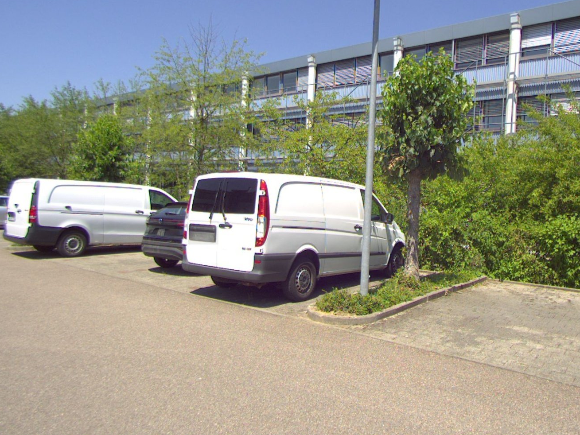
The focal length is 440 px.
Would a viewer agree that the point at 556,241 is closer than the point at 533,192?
Yes

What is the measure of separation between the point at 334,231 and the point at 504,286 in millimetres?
3448

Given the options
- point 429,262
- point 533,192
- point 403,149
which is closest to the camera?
point 403,149

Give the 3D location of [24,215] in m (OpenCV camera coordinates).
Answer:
(-6.18, -0.07, 10.89)

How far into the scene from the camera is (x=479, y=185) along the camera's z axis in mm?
10729

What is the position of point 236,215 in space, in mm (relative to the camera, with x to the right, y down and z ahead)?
(-739, -31, 6222)

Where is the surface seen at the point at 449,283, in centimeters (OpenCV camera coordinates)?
(285, 113, 755)

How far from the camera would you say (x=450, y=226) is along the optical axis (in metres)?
9.74

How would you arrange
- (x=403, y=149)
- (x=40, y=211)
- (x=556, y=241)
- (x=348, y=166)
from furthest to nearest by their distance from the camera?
(x=348, y=166), (x=40, y=211), (x=556, y=241), (x=403, y=149)

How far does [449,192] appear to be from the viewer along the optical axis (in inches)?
446

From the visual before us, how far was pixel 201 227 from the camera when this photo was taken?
6.76 metres

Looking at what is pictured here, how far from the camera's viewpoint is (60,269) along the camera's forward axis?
9.08 metres

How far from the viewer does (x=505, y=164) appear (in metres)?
9.61

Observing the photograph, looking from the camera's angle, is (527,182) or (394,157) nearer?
(394,157)

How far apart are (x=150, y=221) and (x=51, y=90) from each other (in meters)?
28.5

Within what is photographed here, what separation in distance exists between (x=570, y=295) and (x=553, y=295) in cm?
28

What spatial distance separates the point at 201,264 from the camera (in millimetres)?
6716

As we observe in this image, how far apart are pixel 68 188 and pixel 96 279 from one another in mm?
4473

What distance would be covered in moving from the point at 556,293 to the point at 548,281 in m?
1.10

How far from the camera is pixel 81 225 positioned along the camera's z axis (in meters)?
11.7

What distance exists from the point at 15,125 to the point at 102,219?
2352 centimetres

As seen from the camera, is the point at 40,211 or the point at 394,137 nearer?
the point at 394,137

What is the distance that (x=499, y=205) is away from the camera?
34.8 feet
